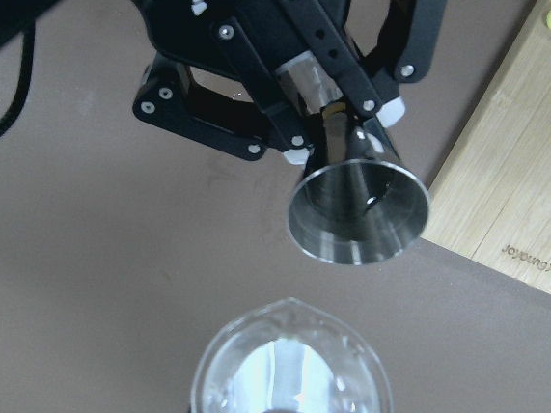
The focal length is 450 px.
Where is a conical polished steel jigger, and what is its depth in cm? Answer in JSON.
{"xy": [359, 207], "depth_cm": 19.0}
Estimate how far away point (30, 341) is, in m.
0.504
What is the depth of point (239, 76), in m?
0.182
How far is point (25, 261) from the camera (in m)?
0.478
